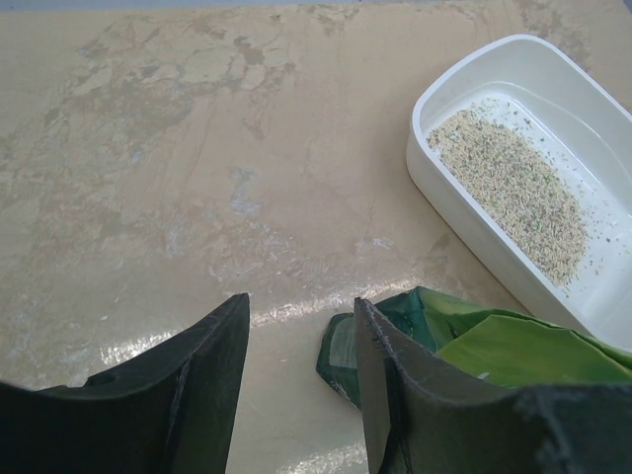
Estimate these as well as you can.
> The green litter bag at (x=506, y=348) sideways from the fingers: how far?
9.3 cm to the right
